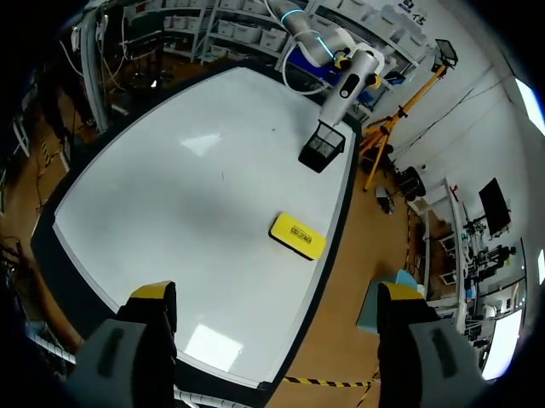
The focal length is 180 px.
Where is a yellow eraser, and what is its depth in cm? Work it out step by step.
Location: (288, 231)
Opposite edges: (274, 223), (322, 251)
Span in the image = sqrt((322 - 274)^2 + (251 - 223)^2) = 56 px
Physical span: about 10.8 cm
Depth = focal length * physical span / span in the image = 180 * 10.8 / 56 = 34.7 cm
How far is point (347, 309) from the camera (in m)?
1.145
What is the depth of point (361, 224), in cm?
154.8
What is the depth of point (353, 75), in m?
0.237
